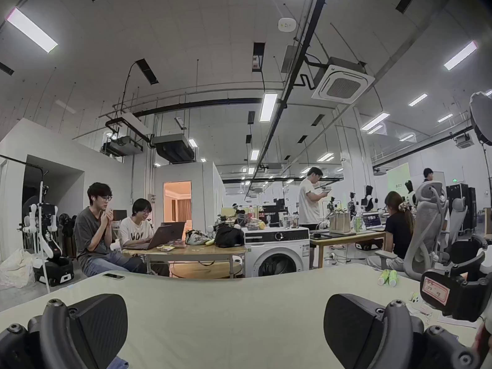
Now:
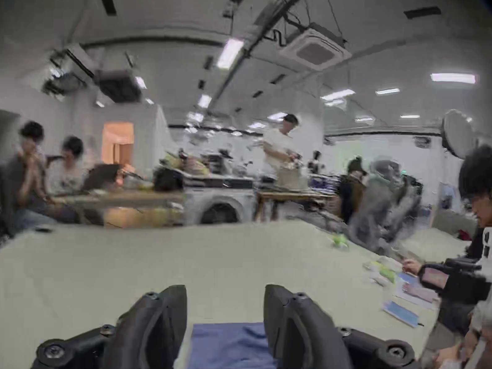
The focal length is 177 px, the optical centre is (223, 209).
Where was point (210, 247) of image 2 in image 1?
[267, 296]
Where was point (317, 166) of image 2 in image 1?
[370, 201]
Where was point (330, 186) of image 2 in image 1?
[384, 221]
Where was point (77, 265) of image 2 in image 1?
[147, 307]
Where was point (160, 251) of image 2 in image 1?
[222, 300]
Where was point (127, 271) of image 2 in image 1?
[192, 315]
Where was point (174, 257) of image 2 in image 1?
[234, 304]
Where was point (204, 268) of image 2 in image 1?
[260, 313]
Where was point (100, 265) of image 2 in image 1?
[168, 309]
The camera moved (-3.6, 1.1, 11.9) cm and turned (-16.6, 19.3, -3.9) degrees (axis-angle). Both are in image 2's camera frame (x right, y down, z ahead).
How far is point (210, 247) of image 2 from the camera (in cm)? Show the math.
Same point in image 1: (267, 296)
Lens distortion: too large to triangulate
Depth: about 84.2 cm
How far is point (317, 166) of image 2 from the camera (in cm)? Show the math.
Same point in image 1: (370, 201)
Lens distortion: too large to triangulate
Depth: about 389.5 cm
